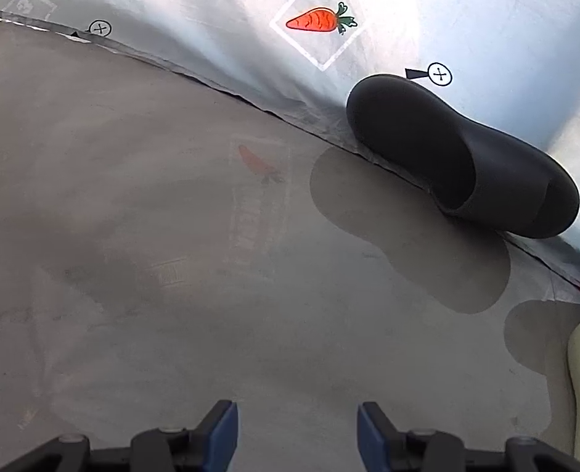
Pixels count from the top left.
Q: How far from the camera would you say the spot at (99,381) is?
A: 8.8 inches.
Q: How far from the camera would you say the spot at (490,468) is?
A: 3.3 inches.
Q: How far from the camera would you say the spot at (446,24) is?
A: 16.5 inches.
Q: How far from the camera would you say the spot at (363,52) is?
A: 18.6 inches.
